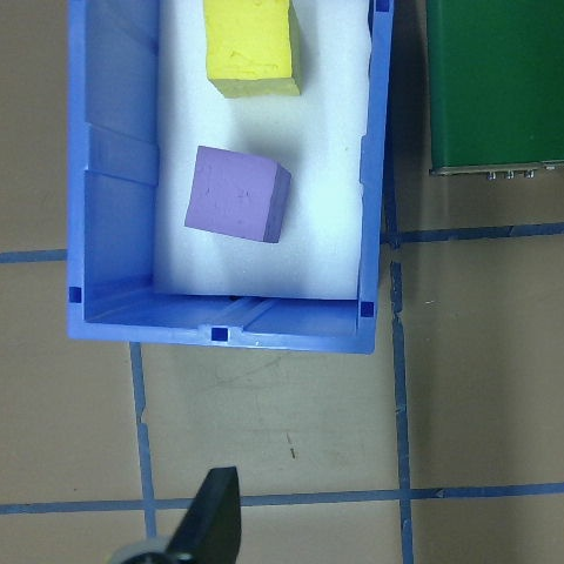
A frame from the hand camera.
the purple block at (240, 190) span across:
0.070 meters
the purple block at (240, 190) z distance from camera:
0.390 meters
